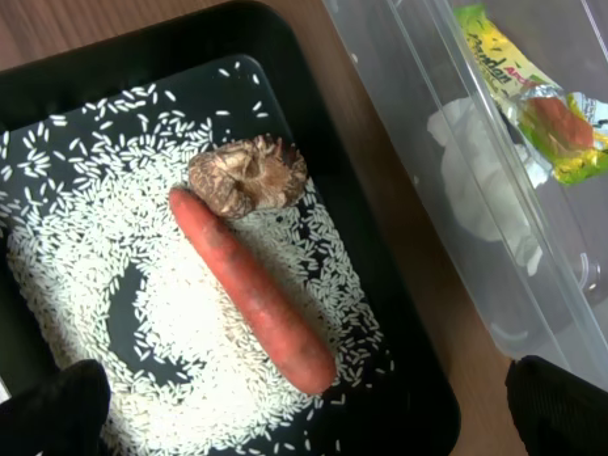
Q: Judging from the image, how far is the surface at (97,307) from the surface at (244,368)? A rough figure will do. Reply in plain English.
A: Around 9 cm, point to point.
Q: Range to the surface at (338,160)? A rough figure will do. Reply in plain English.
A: About 23 cm from the camera.
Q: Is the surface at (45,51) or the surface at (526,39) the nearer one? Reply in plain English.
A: The surface at (45,51) is nearer the lens.
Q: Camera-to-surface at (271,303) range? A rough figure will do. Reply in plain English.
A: The surface at (271,303) sits about 22 cm away.
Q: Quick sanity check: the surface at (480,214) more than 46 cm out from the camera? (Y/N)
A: N
